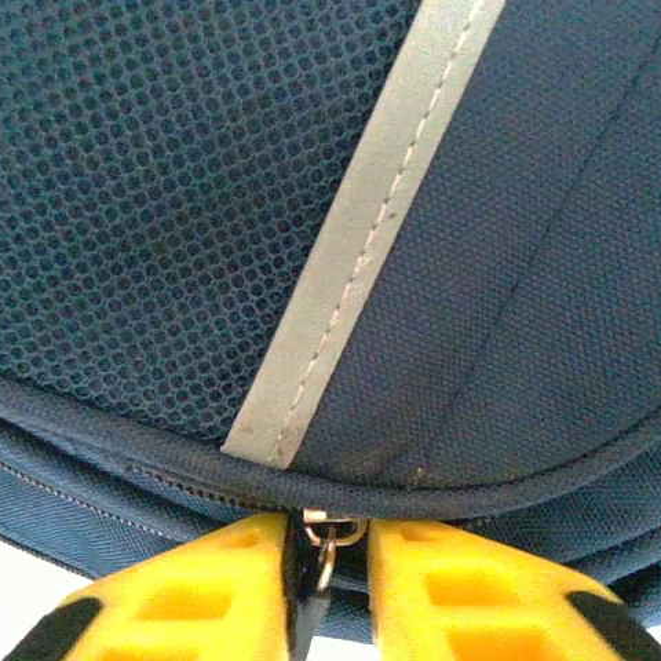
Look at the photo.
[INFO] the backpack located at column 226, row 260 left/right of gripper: Left.
